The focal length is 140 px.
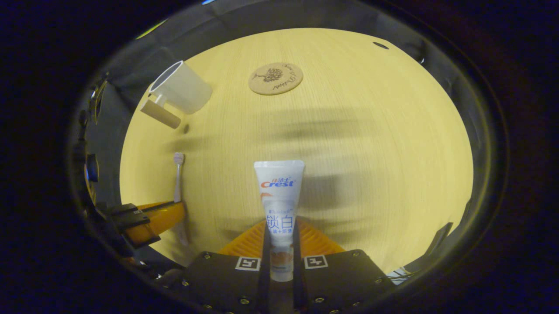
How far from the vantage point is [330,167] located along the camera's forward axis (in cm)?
15.1

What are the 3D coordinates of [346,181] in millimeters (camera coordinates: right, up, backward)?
(78, -13, -145)

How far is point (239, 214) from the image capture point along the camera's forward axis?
164mm

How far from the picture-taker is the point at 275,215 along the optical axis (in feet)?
0.38

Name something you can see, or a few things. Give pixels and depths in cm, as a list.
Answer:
- toothpaste [279,196]: 10.9 cm
- round coaster [275,78]: 18.3 cm

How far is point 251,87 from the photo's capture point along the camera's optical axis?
189mm

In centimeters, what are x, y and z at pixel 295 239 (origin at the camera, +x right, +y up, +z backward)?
(1.6, -6.6, -11.0)

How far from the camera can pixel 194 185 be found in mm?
183

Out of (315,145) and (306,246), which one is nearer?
(306,246)

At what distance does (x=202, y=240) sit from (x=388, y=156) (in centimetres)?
28.4

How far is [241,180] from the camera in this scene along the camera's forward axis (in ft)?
0.55

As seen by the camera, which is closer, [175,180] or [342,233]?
[342,233]

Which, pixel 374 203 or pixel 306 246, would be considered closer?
pixel 306 246

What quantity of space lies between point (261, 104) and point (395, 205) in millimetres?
232

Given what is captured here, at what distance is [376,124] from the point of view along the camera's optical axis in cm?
14.5

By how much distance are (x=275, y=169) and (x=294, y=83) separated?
16.1cm

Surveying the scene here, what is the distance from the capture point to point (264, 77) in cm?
18.8

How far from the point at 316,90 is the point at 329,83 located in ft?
0.10
